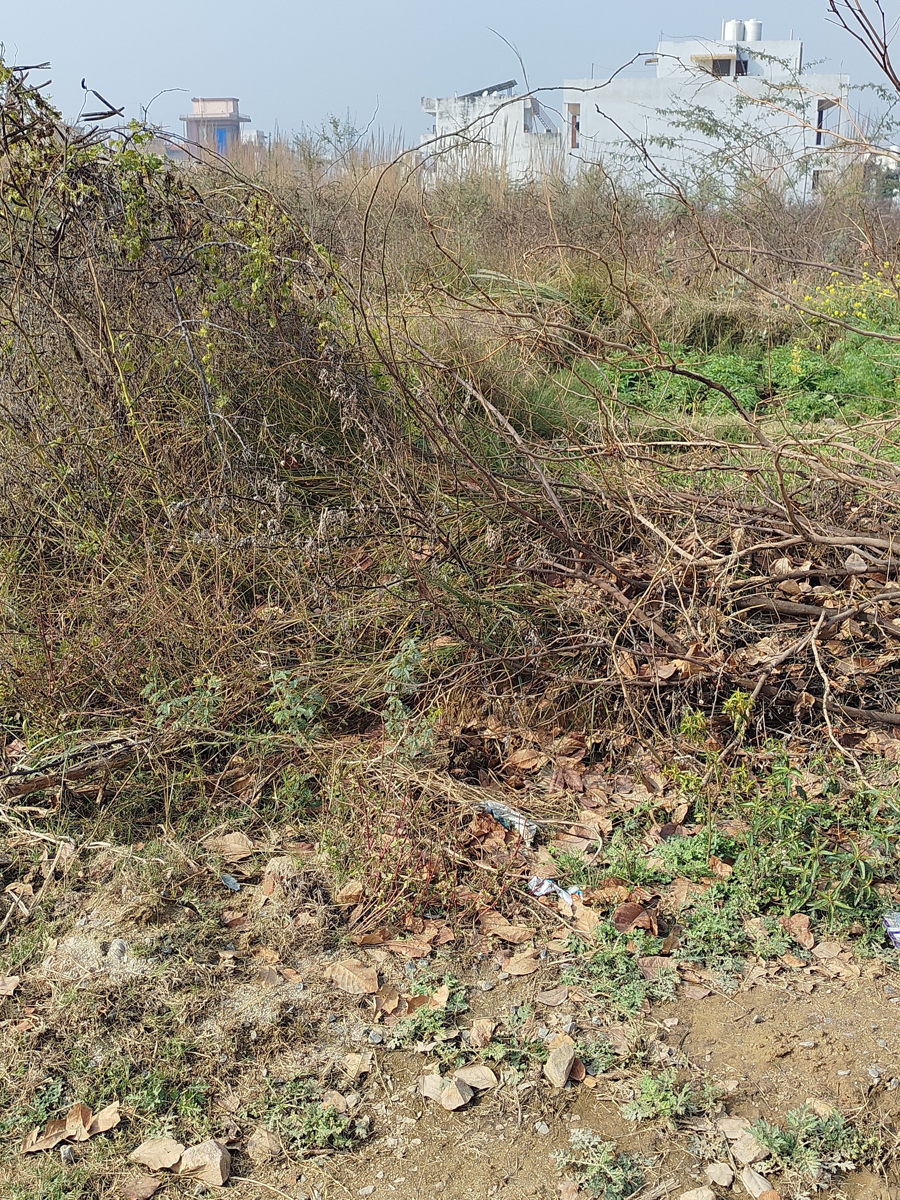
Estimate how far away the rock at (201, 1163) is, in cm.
194.9
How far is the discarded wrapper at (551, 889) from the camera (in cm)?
282.6
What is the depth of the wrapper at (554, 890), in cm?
282.6
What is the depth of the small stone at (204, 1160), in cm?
194.9
